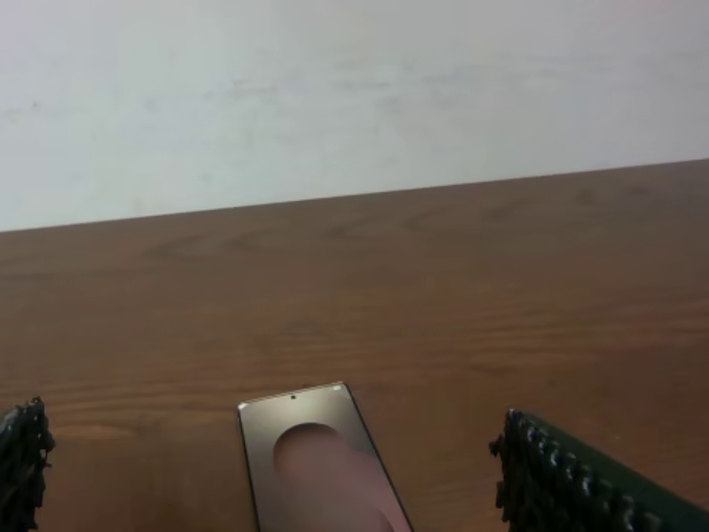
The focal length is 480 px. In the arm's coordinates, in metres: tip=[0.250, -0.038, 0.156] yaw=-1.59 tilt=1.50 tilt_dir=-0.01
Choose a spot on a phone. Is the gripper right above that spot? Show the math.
Phone: pixel (321, 485)
Spot straight below the gripper: below the image
Error right in the image ≈ 0.017 m
Error up in the image ≈ 0.108 m
Image right, in the arm's axes = (cos(yaw), sin(yaw)) = (cos(-1.59), sin(-1.59)) = (-0.019, -1.000)
Image up, in the arm's axes = (-sin(yaw), cos(yaw)) = (1.000, -0.019)
Move = error right × image right + error up × image up = 0.017 × (-0.019, -1.000) + 0.108 × (1.000, -0.019) = (0.108, -0.019) m
New position = tip + move = (0.250, -0.038) + (0.108, -0.019) = (0.358, -0.057) m
Distance to move = √(0.108² + (-0.019)²) = 0.110 m
Lined up (within 0.02 m)? 0.110 ≥ 0.02, so no
